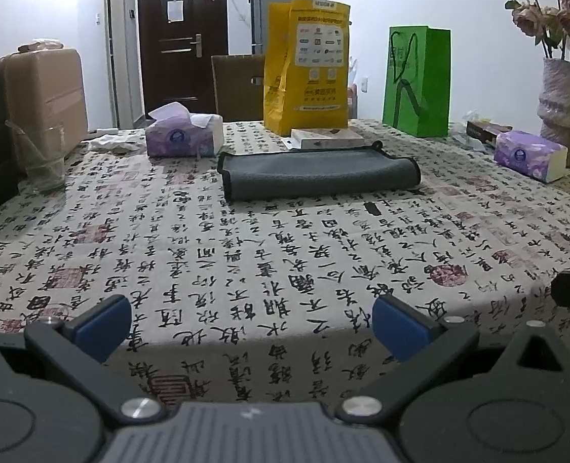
the depth at the flower vase? (in cm) Tell me briefly.
Answer:
Depth: 62.2 cm.
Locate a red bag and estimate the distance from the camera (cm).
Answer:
I don't see any red bag in this image.
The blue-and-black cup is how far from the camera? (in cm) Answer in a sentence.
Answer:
I can't find the blue-and-black cup in this picture.
